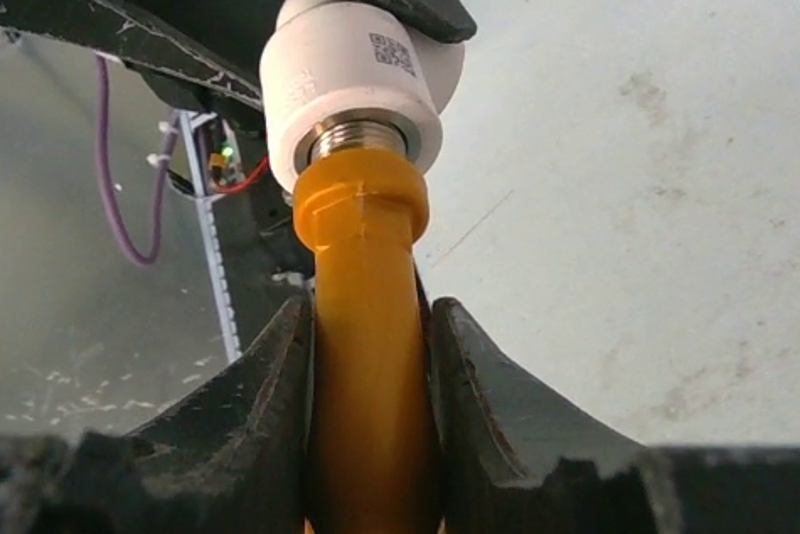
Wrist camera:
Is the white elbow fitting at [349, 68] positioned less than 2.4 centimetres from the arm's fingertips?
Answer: no
